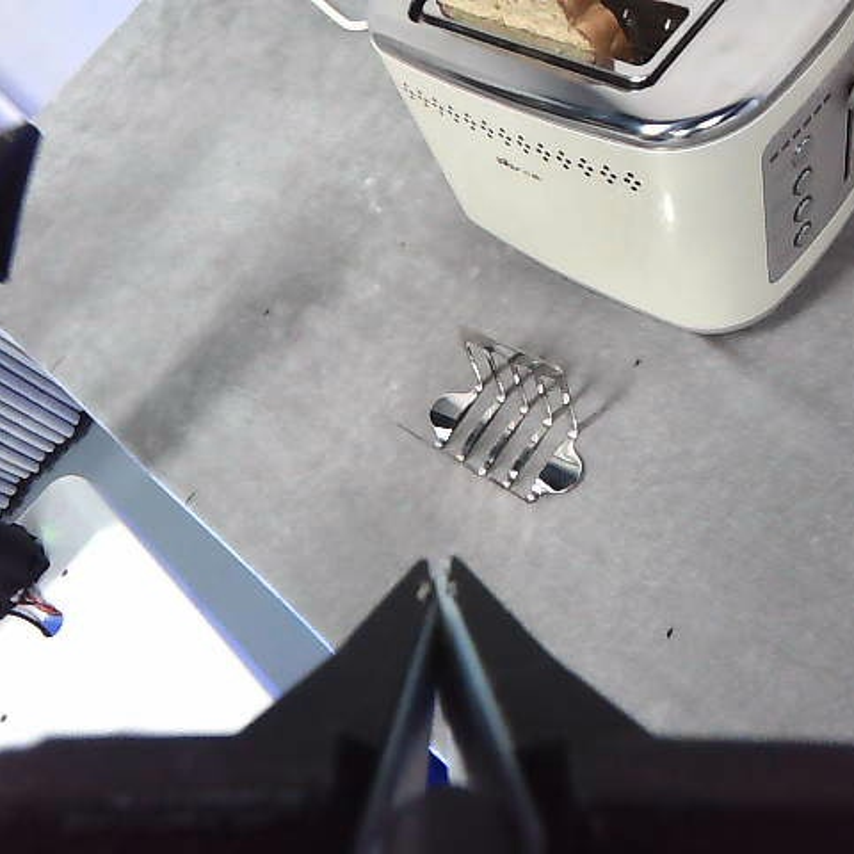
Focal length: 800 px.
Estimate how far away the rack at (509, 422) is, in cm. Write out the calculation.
Actual size ~ 8.7 cm
Opposite edges: (488, 480), (545, 359)
Size in the image = sqrt((545 - 488)**2 + (480 - 359)**2) = 134 px
Distance = focal length * actual size / size in the image = 800 * 8.7 / 134 = 51.9 cm
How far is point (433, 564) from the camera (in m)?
0.481
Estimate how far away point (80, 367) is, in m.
0.671
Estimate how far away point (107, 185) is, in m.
0.765
